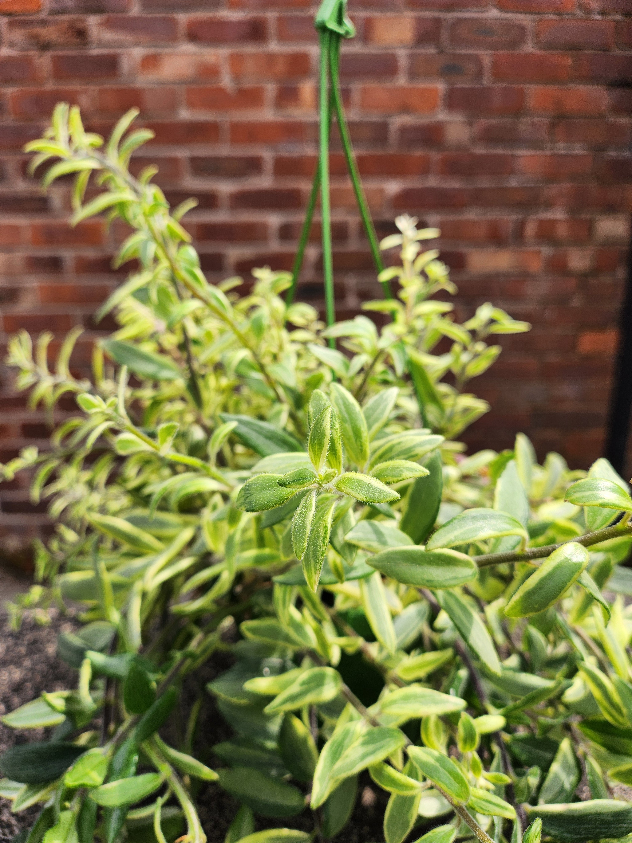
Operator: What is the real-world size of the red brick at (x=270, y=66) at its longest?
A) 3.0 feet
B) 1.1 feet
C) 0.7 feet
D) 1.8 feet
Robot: C
